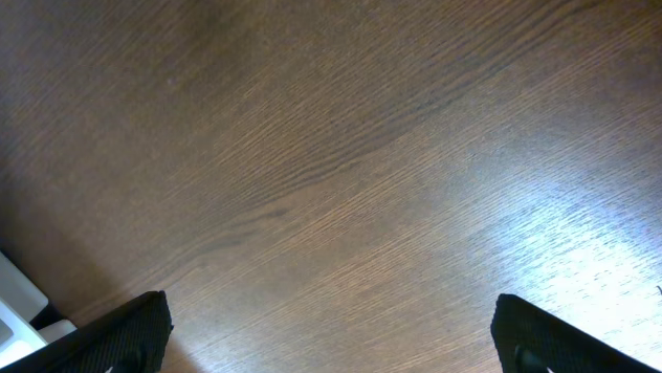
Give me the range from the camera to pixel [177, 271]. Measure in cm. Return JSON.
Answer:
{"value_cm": 32.6}
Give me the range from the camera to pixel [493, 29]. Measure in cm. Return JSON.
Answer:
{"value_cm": 23.5}
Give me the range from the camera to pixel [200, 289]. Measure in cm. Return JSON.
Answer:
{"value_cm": 32.8}
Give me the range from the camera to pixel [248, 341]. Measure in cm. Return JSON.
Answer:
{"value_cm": 33.7}
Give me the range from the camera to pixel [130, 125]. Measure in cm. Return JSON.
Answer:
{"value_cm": 29.0}
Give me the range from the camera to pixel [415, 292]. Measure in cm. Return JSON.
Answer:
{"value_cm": 29.8}
